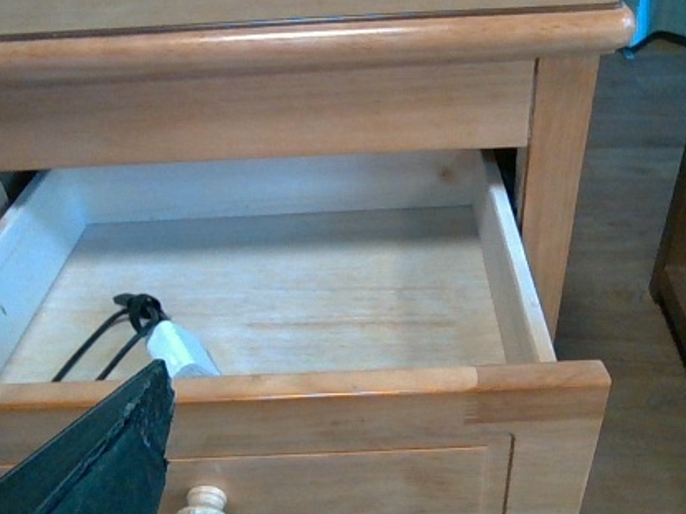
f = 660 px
**Question:** Is it the case that point <460, 172> lies farther from the camera than point <47, 123>?
**Answer:** yes

**Question:** the depth at the charger? Answer in a sentence.
**Answer:** It's 41.1 cm away.

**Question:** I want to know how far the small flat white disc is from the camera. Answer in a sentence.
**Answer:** I can't tell, because I don't see any small flat white disc.

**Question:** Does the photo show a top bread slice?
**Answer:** no

